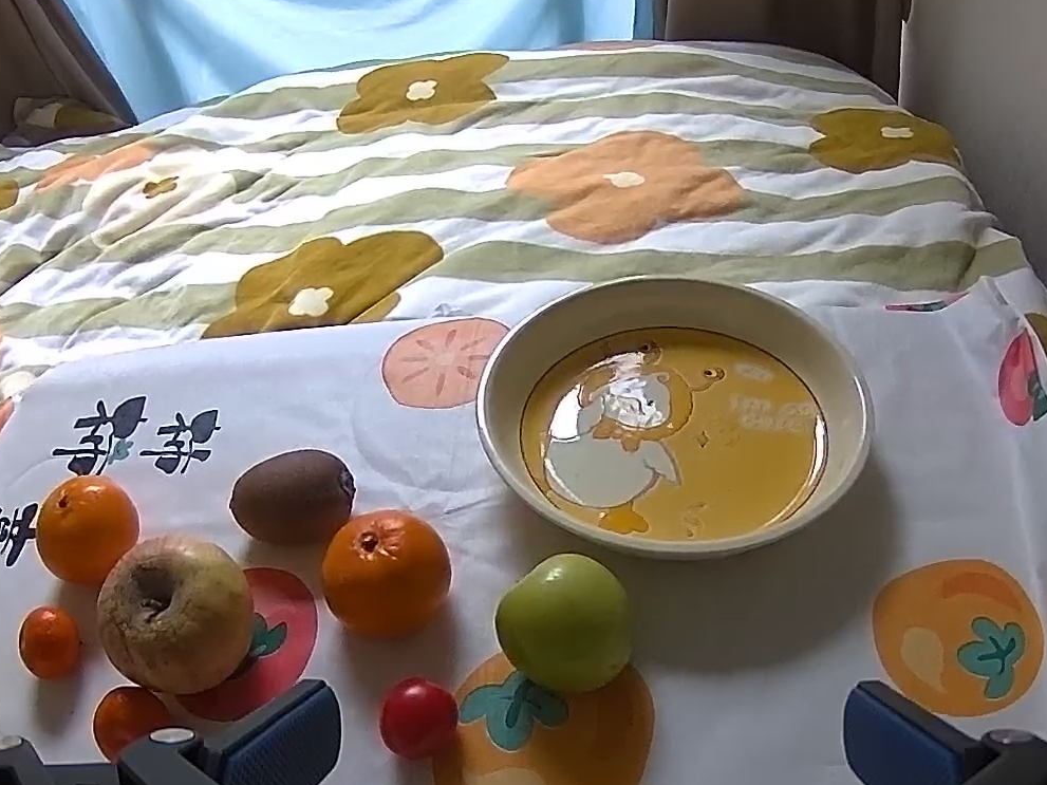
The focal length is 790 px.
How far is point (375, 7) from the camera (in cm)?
139.3
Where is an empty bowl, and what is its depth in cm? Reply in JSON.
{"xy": [508, 445], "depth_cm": 39.5}
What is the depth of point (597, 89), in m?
1.111
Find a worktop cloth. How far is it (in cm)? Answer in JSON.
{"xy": [788, 614], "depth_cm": 35.1}
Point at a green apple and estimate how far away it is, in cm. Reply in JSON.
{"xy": [563, 621], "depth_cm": 30.6}
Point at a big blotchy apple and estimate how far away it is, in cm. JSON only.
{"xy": [175, 616], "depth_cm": 29.7}
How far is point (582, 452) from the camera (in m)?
0.410
